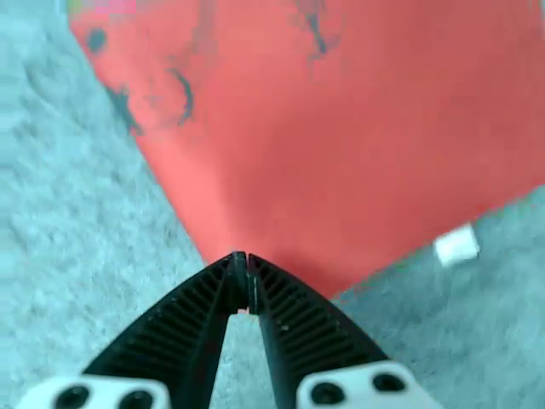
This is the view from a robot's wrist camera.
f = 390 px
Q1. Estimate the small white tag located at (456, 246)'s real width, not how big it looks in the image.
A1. 2.0cm.

